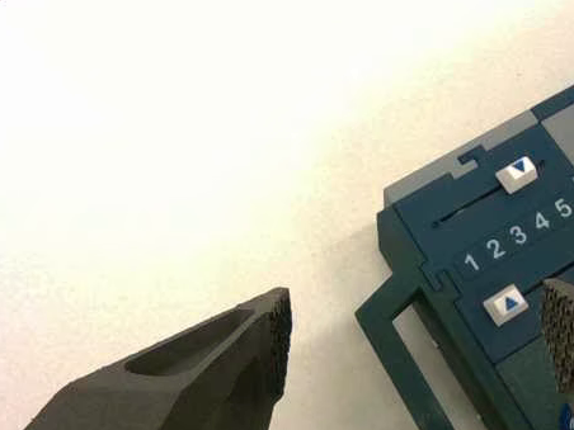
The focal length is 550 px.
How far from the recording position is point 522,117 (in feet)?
0.994

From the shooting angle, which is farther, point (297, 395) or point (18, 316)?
point (18, 316)

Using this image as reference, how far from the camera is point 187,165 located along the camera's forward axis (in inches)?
16.86

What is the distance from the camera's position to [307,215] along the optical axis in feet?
1.309

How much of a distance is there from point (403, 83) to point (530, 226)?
0.180 m

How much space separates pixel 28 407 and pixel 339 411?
204 millimetres

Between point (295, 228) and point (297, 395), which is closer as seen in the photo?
point (297, 395)

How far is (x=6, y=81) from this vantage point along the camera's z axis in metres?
0.480

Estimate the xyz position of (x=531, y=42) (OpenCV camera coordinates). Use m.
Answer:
(0.195, -0.139, 0.413)

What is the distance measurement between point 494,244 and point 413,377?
0.083 metres

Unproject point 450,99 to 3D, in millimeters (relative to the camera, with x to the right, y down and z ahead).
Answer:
(126, -89, 409)

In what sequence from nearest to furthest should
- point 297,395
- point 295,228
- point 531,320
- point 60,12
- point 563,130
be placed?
point 531,320
point 563,130
point 297,395
point 295,228
point 60,12

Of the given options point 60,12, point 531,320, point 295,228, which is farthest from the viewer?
point 60,12

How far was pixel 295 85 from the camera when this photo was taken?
43.5cm

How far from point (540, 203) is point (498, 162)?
0.033m

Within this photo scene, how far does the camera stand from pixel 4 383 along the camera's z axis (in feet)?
1.309

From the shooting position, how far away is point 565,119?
298 mm

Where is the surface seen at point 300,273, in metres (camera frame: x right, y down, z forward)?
(0.011, 0.041, 0.386)

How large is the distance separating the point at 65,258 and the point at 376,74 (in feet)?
0.871

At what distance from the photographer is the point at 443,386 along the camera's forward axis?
34.4 centimetres

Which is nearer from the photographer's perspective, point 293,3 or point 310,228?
point 310,228

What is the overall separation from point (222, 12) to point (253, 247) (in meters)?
0.206

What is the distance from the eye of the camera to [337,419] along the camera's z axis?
35.2cm
